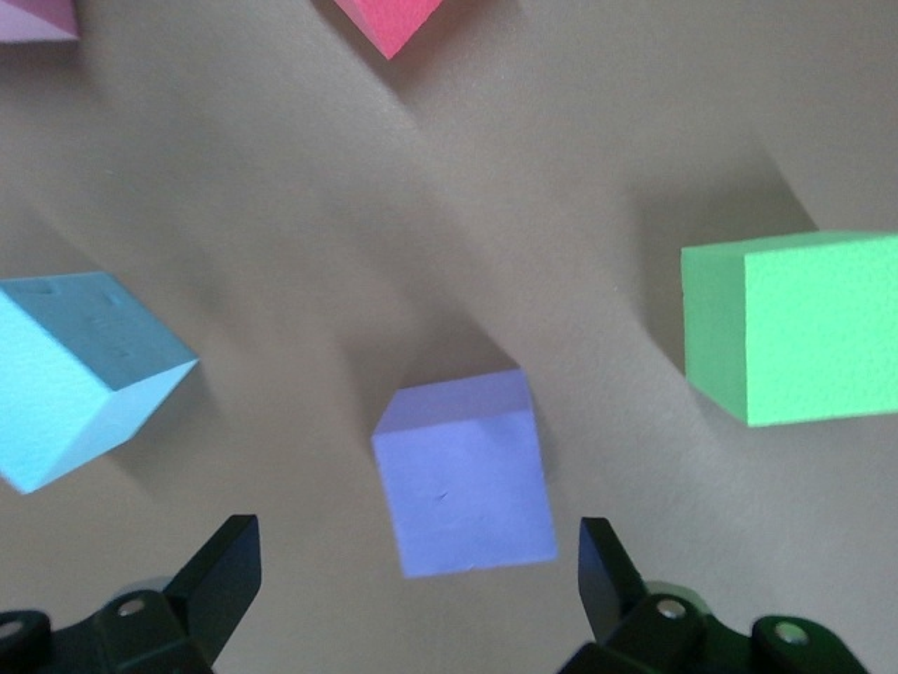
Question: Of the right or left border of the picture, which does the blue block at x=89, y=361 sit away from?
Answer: right

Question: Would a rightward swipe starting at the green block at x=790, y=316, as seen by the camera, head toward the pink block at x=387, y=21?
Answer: no

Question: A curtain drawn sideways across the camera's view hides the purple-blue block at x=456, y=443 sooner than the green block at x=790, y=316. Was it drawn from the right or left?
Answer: left

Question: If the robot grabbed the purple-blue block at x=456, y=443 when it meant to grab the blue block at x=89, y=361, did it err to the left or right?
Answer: right

